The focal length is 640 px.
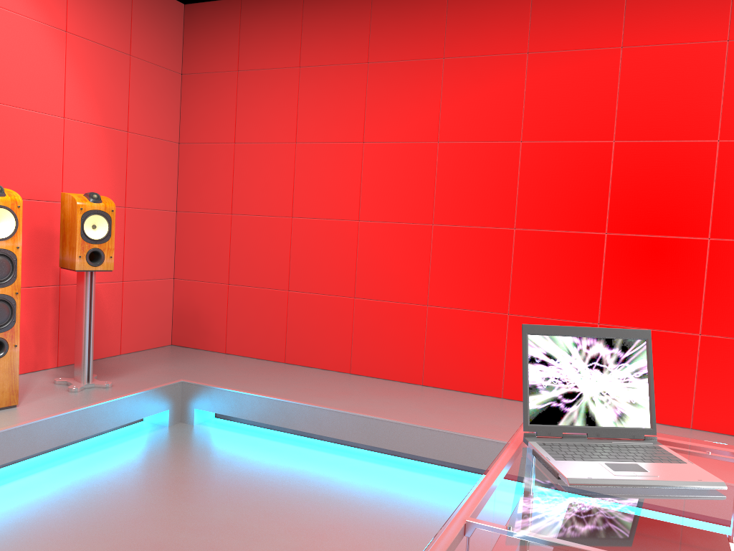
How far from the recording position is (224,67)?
449 cm

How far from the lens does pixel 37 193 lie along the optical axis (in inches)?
144

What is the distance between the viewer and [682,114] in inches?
130

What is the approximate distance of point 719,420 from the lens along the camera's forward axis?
329 centimetres

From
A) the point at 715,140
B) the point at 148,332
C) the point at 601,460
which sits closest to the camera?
the point at 601,460

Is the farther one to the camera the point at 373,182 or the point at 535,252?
the point at 373,182

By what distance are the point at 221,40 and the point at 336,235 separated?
1.65 m

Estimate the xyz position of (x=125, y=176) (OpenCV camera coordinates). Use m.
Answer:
(-1.61, -0.66, 4.24)

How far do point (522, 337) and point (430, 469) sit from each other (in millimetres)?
1849

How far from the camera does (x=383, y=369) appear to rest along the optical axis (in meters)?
4.06

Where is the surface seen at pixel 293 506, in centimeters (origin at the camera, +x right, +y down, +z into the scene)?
(-31, 98, 270)

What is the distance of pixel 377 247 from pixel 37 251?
201 centimetres

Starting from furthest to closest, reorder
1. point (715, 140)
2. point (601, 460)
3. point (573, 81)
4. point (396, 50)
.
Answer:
point (396, 50) → point (573, 81) → point (715, 140) → point (601, 460)

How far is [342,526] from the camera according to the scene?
255 centimetres

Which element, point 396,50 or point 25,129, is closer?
point 25,129

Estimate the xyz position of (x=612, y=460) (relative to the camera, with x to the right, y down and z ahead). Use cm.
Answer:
(54, 41, 140)

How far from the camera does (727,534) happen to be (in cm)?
111

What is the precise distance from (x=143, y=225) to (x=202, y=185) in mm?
507

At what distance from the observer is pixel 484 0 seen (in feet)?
12.2

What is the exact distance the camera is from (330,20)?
13.5 ft

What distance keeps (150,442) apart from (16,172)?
5.45ft

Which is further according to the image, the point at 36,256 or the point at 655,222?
the point at 36,256

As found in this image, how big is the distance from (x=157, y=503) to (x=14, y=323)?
1117mm
